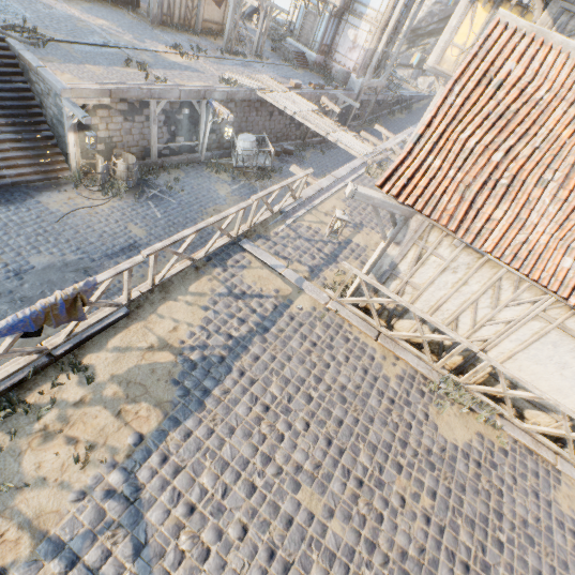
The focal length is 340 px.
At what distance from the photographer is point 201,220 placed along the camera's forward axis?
14.8 meters

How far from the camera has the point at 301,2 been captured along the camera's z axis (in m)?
26.2

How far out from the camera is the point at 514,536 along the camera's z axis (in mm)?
6064

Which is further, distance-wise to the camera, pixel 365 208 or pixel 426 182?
pixel 365 208

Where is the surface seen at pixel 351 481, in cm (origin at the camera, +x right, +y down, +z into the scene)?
(108, 329, 570)

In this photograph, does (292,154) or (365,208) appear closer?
(365,208)

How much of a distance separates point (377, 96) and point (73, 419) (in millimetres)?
30983

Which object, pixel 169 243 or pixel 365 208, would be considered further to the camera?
pixel 365 208

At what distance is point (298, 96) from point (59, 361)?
19.2m

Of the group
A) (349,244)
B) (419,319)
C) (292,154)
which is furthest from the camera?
(292,154)

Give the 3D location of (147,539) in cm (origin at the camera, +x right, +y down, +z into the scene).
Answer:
(-182, 326, 419)

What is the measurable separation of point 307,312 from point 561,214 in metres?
5.22

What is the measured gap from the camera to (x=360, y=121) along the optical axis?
29899 millimetres

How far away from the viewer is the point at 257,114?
1990 centimetres

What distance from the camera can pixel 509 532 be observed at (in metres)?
6.08

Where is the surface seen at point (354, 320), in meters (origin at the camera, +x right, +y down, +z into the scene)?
(1.64, 0.84, 8.52)

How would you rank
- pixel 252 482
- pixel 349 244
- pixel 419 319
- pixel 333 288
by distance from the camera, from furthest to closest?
pixel 349 244 > pixel 333 288 > pixel 419 319 > pixel 252 482

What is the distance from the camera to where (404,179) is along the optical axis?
7059mm

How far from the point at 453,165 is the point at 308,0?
85.5ft

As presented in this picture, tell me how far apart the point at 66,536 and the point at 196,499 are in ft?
5.24

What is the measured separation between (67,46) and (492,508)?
68.3 feet

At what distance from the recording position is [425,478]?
6248mm

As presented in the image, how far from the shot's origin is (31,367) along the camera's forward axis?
4.89m
